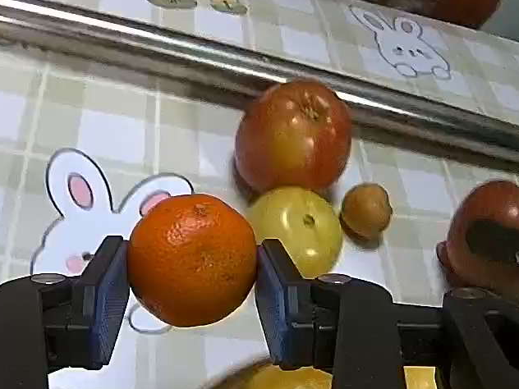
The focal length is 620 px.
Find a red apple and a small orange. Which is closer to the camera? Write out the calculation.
Red apple: pixel (293, 138), depth ≈ 29.0 cm
Small orange: pixel (193, 249), depth ≈ 13.1 cm
Comparison: 13.1 < 29.0
Answer: small orange
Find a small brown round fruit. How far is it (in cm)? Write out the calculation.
Pixel: (366, 208)
Endpoints: (351, 231), (383, 188)
Span in the image = √((383 - 351)² + (231 - 188)²) = 54 px
Real span ≈ 2.8 cm
Distance from the camera = focal length · real span / span in the image = 620 · 2.8 / 54 = 32.1 cm
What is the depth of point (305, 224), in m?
0.261
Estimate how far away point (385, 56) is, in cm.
45.8
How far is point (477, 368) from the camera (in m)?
0.069
